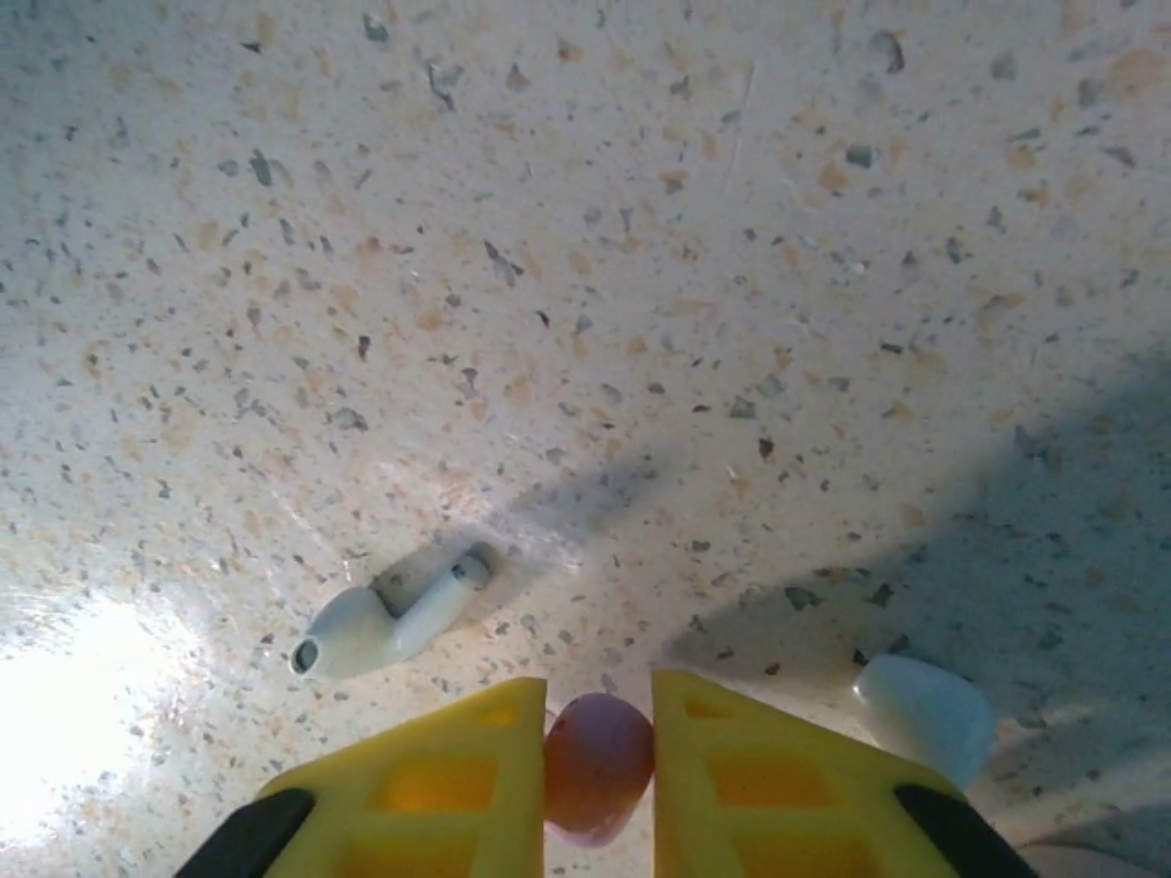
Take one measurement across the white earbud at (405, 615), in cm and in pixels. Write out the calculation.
Real size ~ 3.0 cm
Edges: (294, 652), (481, 590)
Apparent size = sqrt((481 - 294)**2 + (652 - 590)**2) = 197 px
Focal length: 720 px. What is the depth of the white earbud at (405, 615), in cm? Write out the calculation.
Distance = focal length * real size / apparent size = 720 * 3.0 / 197 = 11.0 cm
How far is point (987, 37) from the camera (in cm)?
7.3
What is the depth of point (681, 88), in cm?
8.3
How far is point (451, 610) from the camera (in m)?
0.11
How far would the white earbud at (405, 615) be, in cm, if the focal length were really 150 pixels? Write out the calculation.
Distance = focal length * real size / apparent size = 150 * 3.0 / 197 = 2.3 cm
